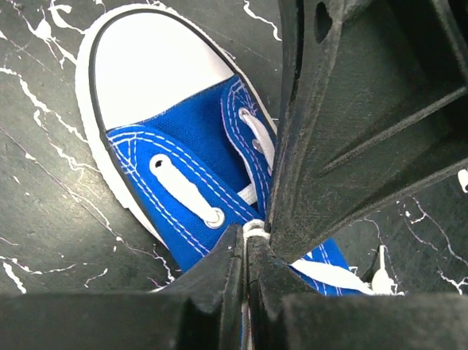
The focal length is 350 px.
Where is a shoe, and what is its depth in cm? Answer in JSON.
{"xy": [180, 128], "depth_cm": 15.4}
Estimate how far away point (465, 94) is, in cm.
9.5
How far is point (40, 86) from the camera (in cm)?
17.3
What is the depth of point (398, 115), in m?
0.104
